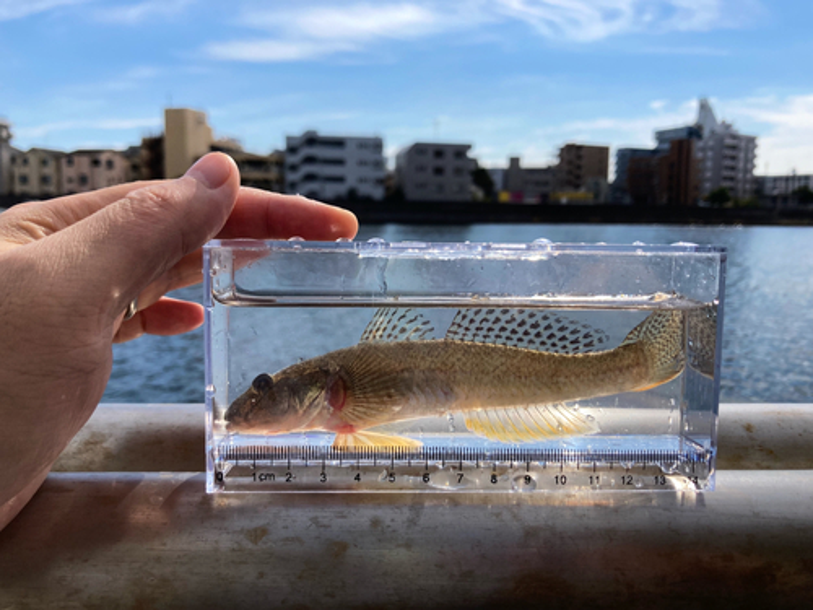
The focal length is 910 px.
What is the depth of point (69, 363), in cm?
22.9
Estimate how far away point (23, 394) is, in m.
0.223
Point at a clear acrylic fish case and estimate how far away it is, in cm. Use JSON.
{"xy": [459, 366], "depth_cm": 26.9}
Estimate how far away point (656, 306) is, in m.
0.271
